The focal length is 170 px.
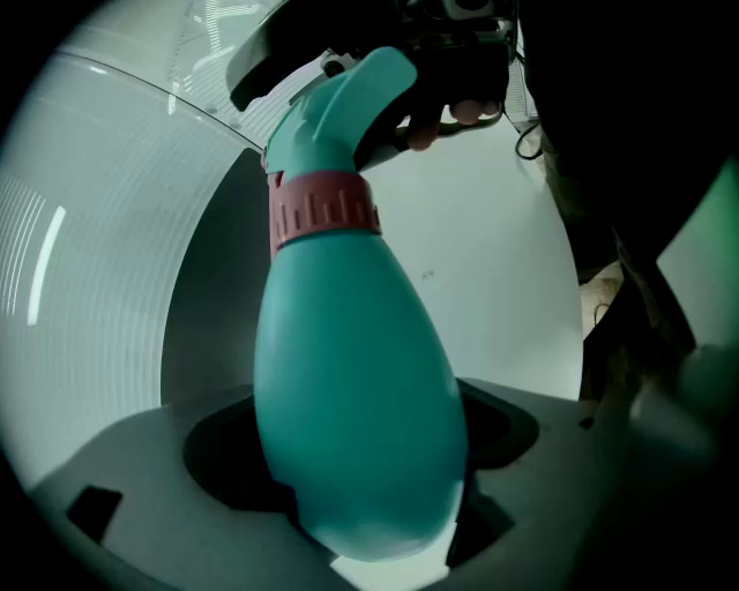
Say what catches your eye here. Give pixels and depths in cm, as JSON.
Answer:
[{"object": "spray bottle", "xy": [357, 404], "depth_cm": 4.9}]

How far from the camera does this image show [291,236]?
0.067 metres

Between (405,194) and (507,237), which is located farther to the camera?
(405,194)

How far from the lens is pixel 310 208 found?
66 millimetres

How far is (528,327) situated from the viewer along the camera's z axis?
0.506 ft

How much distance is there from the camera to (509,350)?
0.161 m

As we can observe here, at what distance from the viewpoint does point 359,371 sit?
5.2 cm

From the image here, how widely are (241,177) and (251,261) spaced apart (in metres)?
0.231

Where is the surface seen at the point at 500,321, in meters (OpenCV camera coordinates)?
(0.150, 0.030, 0.172)

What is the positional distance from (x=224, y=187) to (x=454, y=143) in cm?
52.6

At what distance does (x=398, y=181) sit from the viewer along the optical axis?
1.005 ft

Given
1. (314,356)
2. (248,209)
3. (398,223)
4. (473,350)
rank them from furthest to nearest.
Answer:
1. (248,209)
2. (398,223)
3. (473,350)
4. (314,356)

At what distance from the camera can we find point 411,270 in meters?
0.247

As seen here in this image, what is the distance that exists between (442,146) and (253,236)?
48.4 centimetres

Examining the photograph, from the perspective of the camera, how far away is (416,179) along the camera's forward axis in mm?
286

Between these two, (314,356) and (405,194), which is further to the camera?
(405,194)

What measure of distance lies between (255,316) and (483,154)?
593 mm

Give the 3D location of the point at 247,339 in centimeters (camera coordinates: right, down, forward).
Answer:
(-29.8, 10.9, 36.7)
